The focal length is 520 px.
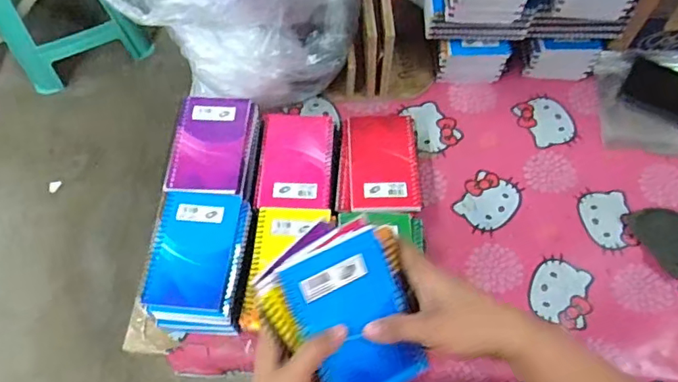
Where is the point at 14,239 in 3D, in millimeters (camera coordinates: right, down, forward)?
(-840, 127, 1399)

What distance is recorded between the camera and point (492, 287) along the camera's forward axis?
1.972 feet

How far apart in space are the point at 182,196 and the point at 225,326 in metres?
0.152

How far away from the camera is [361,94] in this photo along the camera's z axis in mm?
723

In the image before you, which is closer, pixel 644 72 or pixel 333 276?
pixel 333 276

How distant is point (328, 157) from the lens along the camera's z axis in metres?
0.641

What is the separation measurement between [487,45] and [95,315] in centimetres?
108.7

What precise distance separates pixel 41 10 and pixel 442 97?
147.8 centimetres

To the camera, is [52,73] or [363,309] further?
[52,73]

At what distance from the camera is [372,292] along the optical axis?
417 millimetres

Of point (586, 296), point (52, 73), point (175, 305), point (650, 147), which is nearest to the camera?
point (175, 305)

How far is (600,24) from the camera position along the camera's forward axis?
2.155 ft

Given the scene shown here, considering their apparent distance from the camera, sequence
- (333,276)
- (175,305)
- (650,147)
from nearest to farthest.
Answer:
(333,276) → (175,305) → (650,147)

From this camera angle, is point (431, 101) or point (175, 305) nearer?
point (175, 305)

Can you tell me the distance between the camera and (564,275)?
606 mm

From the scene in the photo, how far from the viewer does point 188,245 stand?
57.4 centimetres

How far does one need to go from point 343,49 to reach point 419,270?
13.65 inches

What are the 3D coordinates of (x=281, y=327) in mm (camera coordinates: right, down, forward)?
(-45, 106, 410)

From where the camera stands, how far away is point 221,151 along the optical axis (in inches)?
24.57

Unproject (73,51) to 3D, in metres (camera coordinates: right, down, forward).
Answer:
(-0.746, -0.391, 1.532)

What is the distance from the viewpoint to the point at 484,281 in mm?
606

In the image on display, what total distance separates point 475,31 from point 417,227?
267 millimetres

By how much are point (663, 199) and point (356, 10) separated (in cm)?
46.0
